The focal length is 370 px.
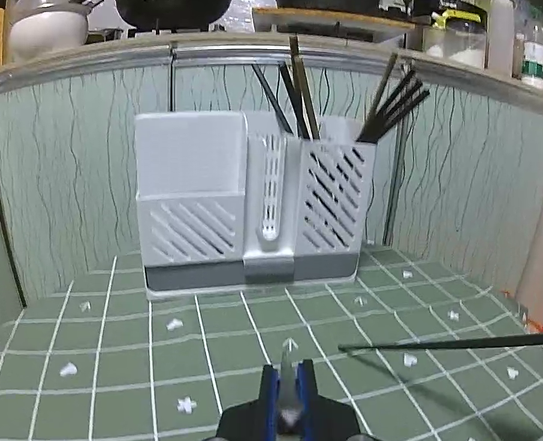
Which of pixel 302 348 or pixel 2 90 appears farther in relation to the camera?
pixel 2 90

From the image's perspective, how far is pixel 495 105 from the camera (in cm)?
67.4

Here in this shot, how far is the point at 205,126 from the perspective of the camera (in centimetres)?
34.2

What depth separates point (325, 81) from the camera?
673 mm

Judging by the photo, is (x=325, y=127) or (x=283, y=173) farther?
(x=325, y=127)

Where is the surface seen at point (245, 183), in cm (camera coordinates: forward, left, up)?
(35.3, 2.5, 3.6)

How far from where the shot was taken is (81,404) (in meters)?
0.23

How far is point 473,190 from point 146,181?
0.69 meters

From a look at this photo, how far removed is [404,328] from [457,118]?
21.14 inches

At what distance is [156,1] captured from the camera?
0.77 m

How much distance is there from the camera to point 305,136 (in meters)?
0.35

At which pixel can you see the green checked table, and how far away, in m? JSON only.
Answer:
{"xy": [141, 371], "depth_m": 0.268}

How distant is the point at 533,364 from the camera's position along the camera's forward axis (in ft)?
0.93

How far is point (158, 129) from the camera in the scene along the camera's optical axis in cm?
33.4

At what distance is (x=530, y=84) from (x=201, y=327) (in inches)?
35.98

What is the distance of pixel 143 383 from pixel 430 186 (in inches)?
26.72

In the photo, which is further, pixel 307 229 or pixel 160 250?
pixel 307 229

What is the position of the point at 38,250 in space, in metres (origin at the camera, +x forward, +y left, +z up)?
(0.764, 0.563, -0.047)

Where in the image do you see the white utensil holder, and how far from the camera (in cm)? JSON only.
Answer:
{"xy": [255, 209], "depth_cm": 36.8}
